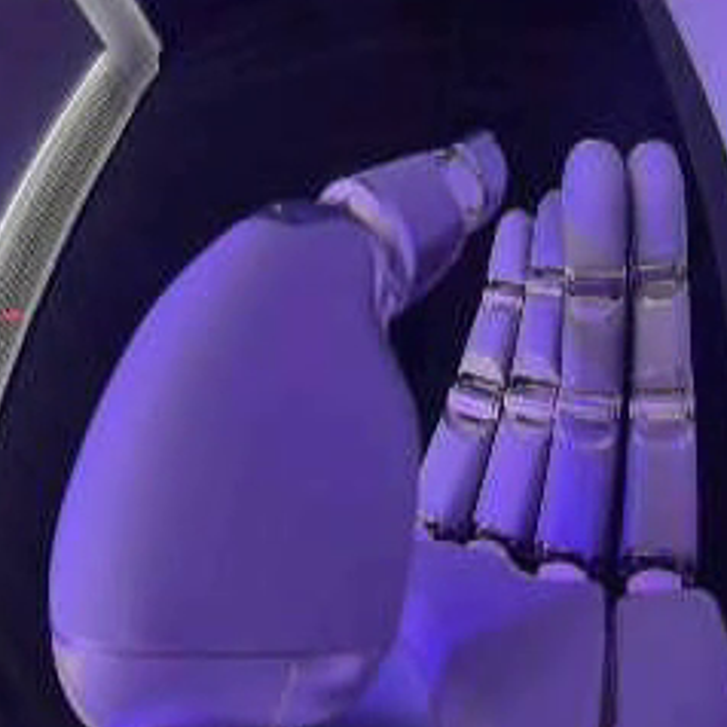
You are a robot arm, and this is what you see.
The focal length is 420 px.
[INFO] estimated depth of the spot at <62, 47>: 43.0 inches
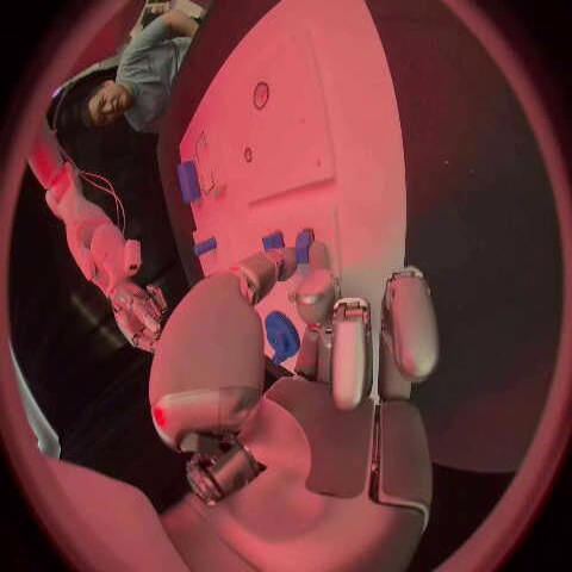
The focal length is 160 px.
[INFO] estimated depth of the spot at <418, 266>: 3.7 inches
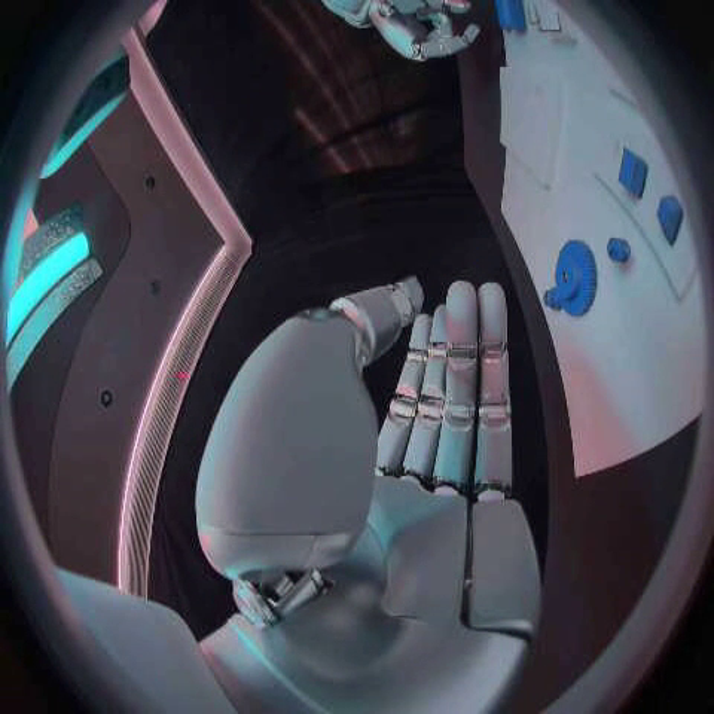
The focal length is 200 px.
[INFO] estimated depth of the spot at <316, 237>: 47.7 inches
